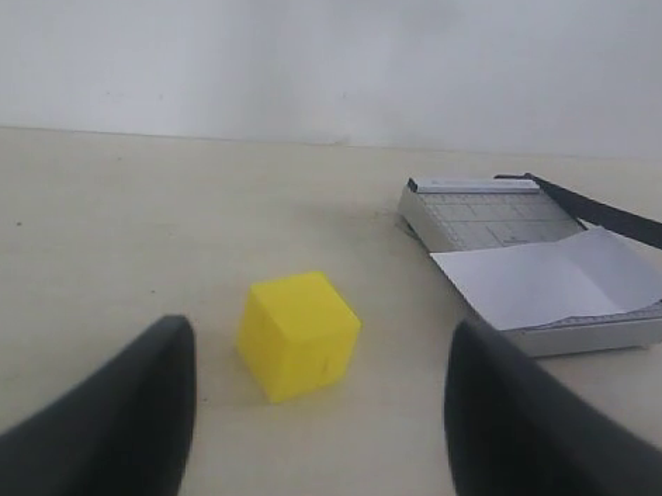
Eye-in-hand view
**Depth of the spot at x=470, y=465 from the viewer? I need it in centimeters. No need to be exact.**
11 centimeters.

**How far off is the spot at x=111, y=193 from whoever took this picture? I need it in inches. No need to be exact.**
25 inches.

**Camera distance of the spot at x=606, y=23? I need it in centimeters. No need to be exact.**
84 centimeters.

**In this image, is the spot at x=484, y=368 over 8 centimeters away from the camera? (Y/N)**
Y.

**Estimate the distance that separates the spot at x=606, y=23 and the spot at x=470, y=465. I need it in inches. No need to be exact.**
34 inches.

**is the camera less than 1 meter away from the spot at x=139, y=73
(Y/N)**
Y.

